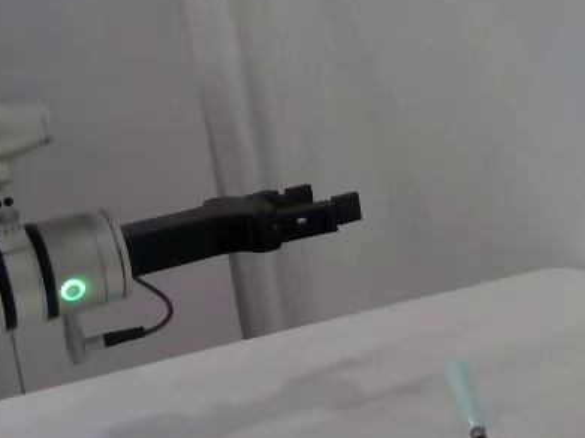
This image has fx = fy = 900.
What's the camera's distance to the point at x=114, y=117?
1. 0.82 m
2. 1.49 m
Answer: 2. 1.49 m
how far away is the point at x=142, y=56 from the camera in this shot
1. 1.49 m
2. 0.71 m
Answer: 1. 1.49 m
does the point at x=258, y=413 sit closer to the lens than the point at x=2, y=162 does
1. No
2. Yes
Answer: 1. No
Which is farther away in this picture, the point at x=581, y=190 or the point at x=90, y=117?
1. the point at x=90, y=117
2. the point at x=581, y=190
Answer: 1. the point at x=90, y=117
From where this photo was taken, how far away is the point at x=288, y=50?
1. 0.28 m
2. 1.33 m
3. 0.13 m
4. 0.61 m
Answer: 2. 1.33 m
